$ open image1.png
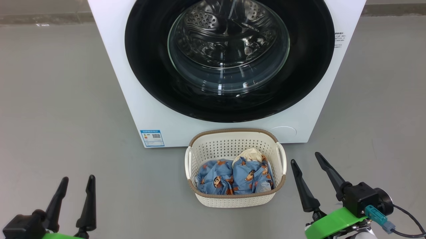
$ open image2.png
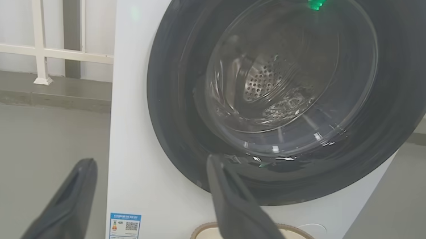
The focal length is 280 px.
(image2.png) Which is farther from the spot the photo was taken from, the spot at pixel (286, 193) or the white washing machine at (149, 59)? spot at pixel (286, 193)
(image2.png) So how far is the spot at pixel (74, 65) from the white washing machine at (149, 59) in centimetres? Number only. 92.8
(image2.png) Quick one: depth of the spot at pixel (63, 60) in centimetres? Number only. 116.4
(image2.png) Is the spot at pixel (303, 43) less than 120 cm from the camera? Yes.
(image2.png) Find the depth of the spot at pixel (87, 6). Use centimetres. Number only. 106.0
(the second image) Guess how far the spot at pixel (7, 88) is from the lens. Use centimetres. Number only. 107.4
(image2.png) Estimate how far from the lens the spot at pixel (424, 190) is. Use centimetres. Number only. 123.3
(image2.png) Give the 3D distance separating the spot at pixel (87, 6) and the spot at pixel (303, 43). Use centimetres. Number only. 91.4
